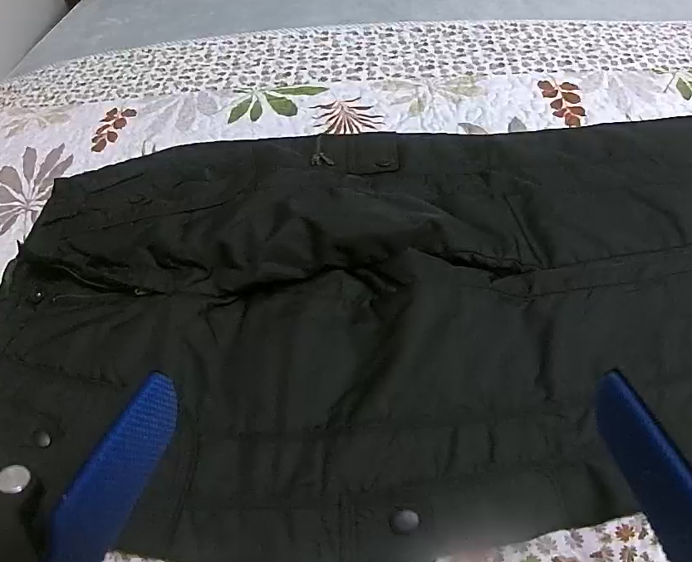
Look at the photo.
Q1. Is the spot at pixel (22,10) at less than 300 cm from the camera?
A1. yes

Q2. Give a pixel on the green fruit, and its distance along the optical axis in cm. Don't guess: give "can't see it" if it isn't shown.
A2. can't see it

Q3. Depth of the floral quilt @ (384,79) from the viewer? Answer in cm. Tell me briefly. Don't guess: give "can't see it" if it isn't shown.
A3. About 65.3 cm.

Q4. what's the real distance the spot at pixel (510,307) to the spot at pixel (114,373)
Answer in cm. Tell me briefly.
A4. Just about 31.6 cm.

